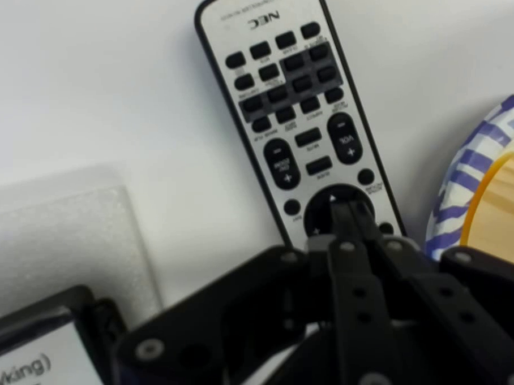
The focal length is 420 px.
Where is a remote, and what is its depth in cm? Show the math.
Pixel: (301, 120)
Edge pixels: (243, 135), (355, 94)
Size in the image = √((355 - 243)² + (135 - 94)²) = 119 px
True size ≈ 4.9 cm
Distance = focal length · true size / size in the image = 420 · 4.9 / 119 = 17.3 cm
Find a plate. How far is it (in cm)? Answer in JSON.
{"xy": [472, 160], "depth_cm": 16.5}
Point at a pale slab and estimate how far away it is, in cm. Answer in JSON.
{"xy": [46, 249], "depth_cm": 18.2}
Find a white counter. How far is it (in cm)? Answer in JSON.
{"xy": [74, 91], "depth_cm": 17.6}
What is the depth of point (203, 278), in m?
0.196
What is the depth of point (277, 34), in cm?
16.3
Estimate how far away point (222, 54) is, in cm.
16.3
